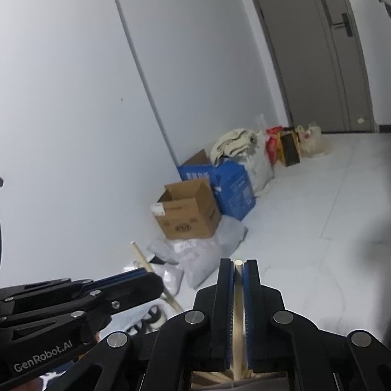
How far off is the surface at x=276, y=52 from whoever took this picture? 199 centimetres
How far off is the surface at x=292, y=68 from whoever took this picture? 199 centimetres
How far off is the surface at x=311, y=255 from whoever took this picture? 97 centimetres
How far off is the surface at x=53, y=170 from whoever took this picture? 91 centimetres
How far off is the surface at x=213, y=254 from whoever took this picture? 111 centimetres
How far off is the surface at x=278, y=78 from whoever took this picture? 210 centimetres
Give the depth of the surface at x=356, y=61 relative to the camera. 155 centimetres
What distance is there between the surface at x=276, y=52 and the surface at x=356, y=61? 76 centimetres
